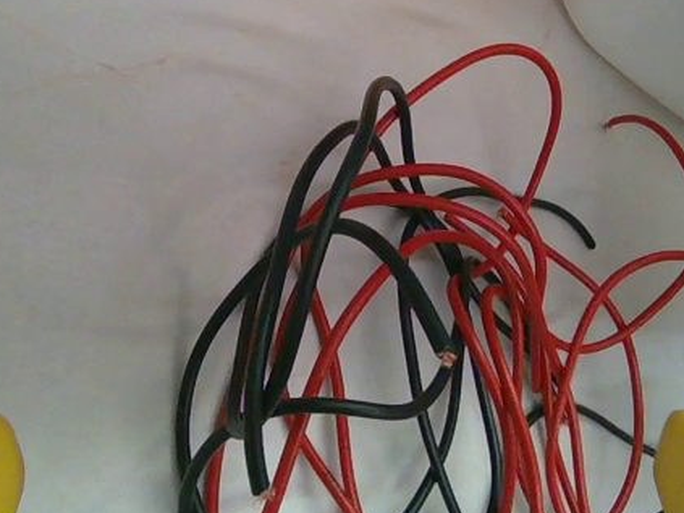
Operator: How far does the point at [236, 109] sit from the point at [220, 185]? Answer in inches. Use a full sentence.
Robot: distance from the point at [220, 185] to the point at [236, 109] is roughly 0.9 inches
Operator: I'd like the distance from the camera to the point at [117, 125]. Answer in inches. Tell me briefly.
Robot: The point at [117, 125] is at a depth of 5.9 inches.
Operator: Is it the point at [220, 185] or the point at [309, 410] that's closer to the camera? Use a full sentence.
Robot: Of the point at [220, 185] and the point at [309, 410], the camera is closer to the point at [309, 410].
Operator: Find how much deeper the point at [236, 109] is than the point at [253, 434] in this image. Answer in inches. Use a full sentence.
Robot: The depth gap between the point at [253, 434] and the farther point at [236, 109] is 2.4 inches.
Operator: Could you estimate how far the point at [516, 232] is from the camera? Answer in inches. Answer in a sentence.
Robot: The distance between the camera and the point at [516, 232] comes out to 8.4 inches.
